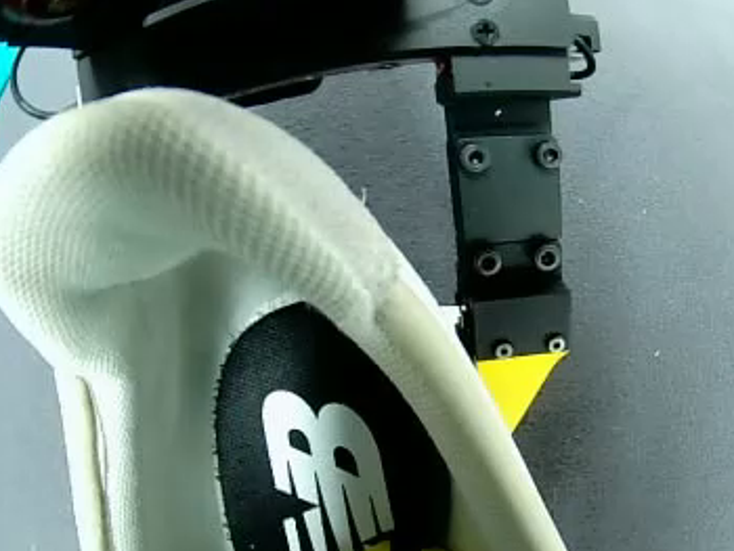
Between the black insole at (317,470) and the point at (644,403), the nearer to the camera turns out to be the black insole at (317,470).
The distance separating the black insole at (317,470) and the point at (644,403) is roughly 11.1 cm.
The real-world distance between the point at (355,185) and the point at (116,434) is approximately 12.2 cm.
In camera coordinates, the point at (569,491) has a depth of 11.8 cm.
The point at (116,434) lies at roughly 7.2 cm from the camera.
